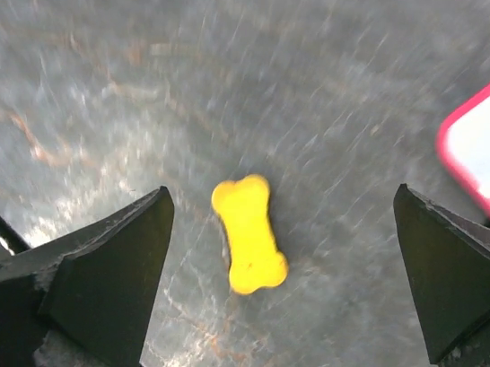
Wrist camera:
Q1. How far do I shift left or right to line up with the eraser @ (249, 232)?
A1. 2.3 cm left

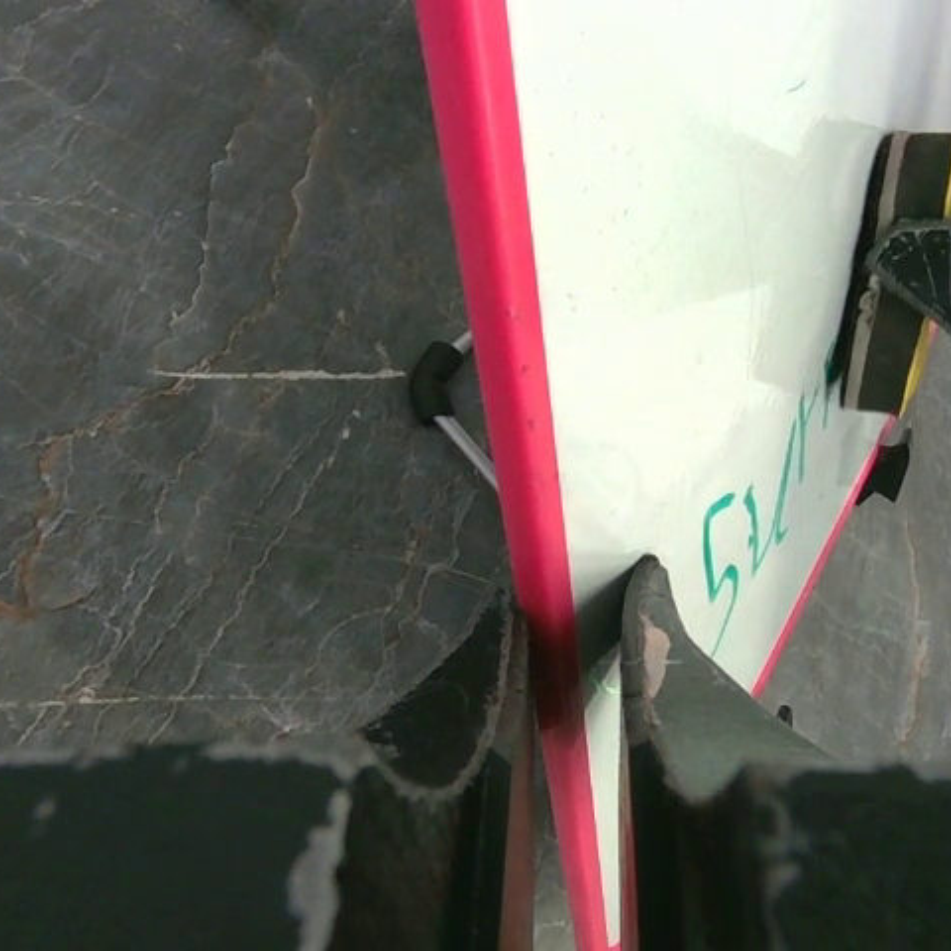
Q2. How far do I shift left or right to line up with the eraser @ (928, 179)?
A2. 8.5 cm right

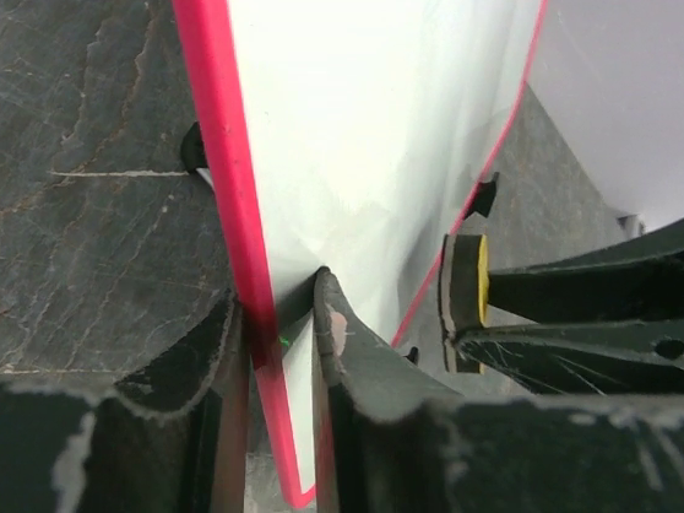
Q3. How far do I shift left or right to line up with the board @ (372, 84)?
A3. 2.3 cm right

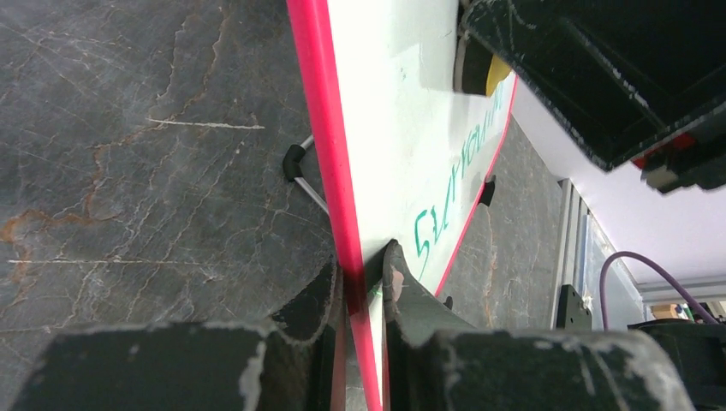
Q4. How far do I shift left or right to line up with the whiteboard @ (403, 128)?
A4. 1.4 cm right

